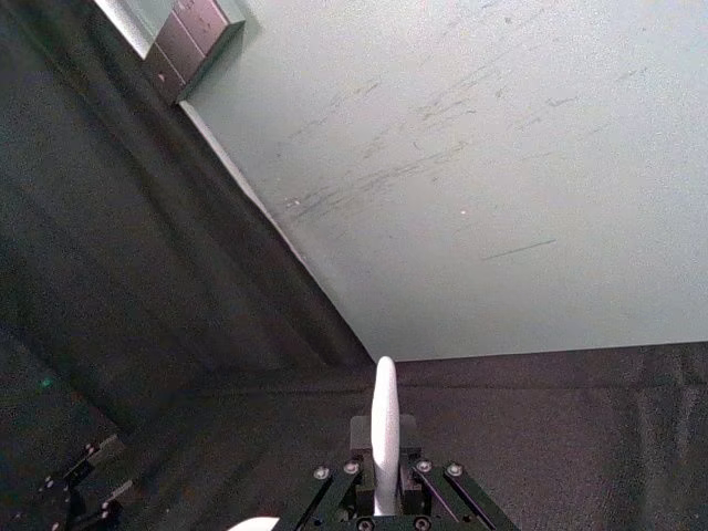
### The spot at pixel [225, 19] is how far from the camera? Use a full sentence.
The estimated depth of the spot at pixel [225, 19] from the camera is 67.1 centimetres.

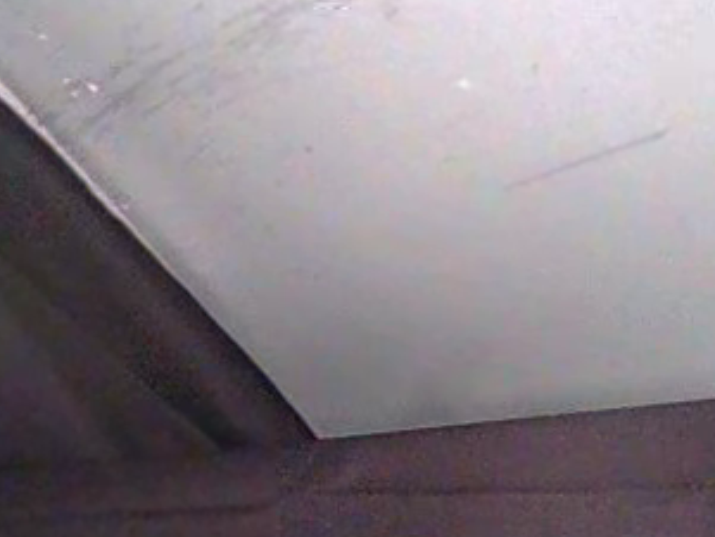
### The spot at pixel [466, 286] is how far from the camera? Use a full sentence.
The estimated depth of the spot at pixel [466, 286] from the camera is 82.9 centimetres.

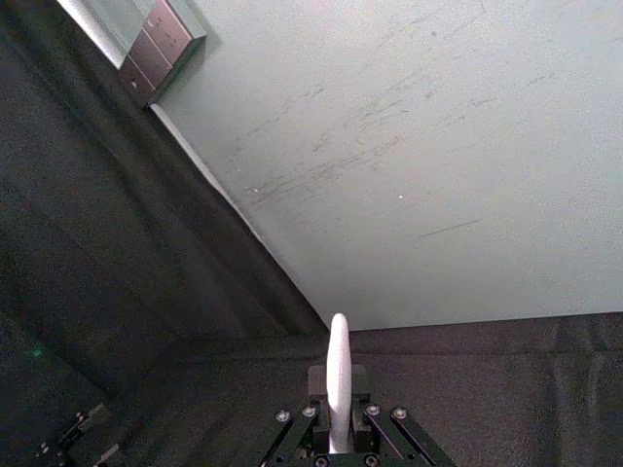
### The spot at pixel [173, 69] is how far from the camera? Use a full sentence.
The estimated depth of the spot at pixel [173, 69] from the camera is 75.5 centimetres.

